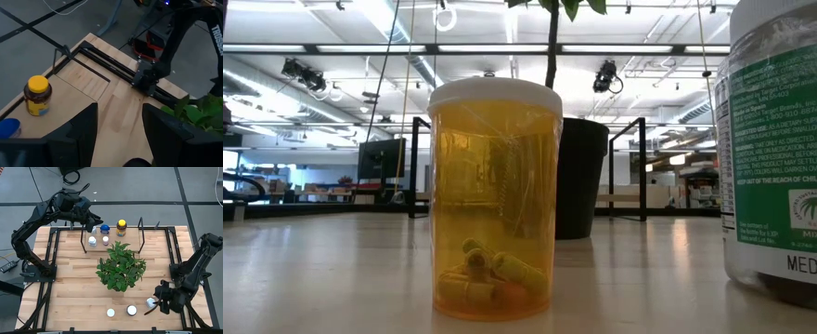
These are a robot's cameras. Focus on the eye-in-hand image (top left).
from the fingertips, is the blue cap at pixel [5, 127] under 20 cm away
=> no
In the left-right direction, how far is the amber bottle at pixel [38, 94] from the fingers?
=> left: 19.2 cm
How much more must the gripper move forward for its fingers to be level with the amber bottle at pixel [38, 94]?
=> roughly 25.8 cm
